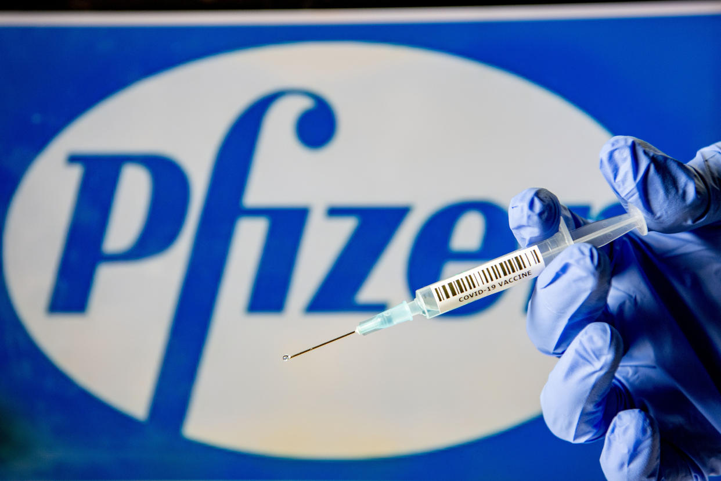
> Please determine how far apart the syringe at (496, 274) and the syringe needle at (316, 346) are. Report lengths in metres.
0.065
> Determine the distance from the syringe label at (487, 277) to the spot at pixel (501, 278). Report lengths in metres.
0.005
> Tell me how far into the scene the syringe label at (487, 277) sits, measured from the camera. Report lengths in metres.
0.245
